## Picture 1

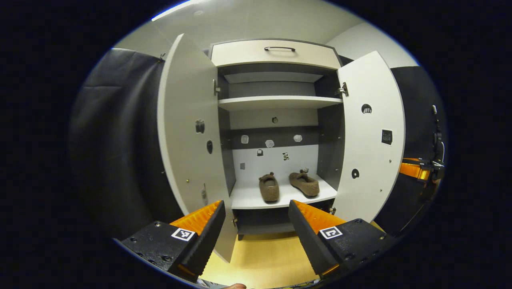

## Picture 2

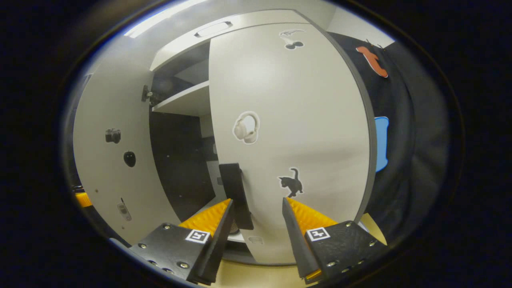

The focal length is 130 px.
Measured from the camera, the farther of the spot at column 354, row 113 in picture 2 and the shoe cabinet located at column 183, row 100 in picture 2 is the shoe cabinet located at column 183, row 100 in picture 2.
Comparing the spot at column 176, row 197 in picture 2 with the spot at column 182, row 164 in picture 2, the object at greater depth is the spot at column 182, row 164 in picture 2.
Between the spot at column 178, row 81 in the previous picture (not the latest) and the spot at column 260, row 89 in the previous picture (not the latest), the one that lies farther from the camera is the spot at column 260, row 89 in the previous picture (not the latest).
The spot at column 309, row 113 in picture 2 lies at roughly 16 centimeters from the camera.
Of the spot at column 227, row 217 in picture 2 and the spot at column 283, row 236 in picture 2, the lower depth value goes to the spot at column 227, row 217 in picture 2.
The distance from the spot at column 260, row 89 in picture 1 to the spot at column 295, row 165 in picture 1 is 52 centimeters.
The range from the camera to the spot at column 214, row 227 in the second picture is 8 centimeters.
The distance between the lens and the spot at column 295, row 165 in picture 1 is 70 centimeters.
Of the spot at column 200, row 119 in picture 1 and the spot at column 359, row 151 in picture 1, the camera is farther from the spot at column 359, row 151 in picture 1.
